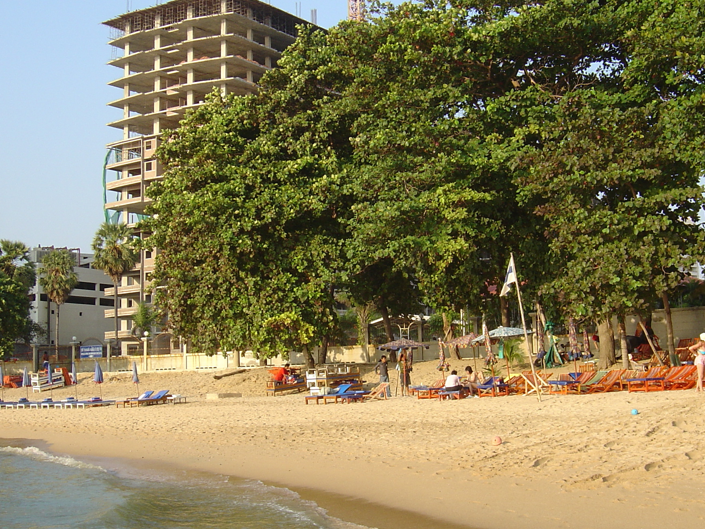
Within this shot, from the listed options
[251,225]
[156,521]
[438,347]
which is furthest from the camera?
[438,347]

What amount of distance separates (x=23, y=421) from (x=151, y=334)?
47.0 m

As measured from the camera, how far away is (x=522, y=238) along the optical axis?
1072 inches

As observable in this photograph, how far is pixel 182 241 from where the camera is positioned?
3001 cm

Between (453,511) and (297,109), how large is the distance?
24.3 meters

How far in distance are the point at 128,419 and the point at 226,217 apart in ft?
26.0

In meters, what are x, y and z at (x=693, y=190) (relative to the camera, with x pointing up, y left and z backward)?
(2.10, -9.62, -21.24)

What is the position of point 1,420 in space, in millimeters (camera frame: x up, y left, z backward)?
(-6058, 13640, -30178)

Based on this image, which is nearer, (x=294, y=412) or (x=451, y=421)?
(x=451, y=421)

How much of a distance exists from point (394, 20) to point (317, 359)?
20.5 m

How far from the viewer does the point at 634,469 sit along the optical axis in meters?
10.3

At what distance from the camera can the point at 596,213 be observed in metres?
22.3

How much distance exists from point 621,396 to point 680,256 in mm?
5059

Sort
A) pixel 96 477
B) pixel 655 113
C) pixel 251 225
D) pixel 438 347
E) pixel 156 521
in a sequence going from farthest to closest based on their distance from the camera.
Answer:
pixel 438 347
pixel 251 225
pixel 655 113
pixel 96 477
pixel 156 521

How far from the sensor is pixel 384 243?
2669 cm

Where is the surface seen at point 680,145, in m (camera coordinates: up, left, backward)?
(3.27, -9.05, -20.77)

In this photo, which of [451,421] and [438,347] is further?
[438,347]

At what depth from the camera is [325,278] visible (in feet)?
92.9

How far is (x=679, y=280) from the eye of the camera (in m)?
22.2

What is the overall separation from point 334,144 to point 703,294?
18.0m

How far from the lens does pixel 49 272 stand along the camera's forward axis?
222 feet

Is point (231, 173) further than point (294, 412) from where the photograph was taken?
Yes

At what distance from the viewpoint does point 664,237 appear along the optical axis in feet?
71.7
